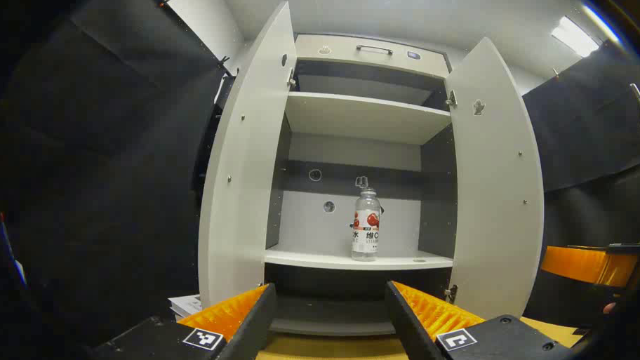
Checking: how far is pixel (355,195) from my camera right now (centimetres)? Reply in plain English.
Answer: 72.8cm.
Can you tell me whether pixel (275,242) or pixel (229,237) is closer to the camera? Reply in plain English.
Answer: Pixel (229,237) sits closer.
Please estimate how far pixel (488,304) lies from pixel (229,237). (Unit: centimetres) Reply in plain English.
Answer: It's about 46.9cm.
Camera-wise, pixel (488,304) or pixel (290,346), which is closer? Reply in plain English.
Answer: Pixel (488,304), I think.
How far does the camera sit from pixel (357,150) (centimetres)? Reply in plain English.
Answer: Its depth is about 75.2cm.
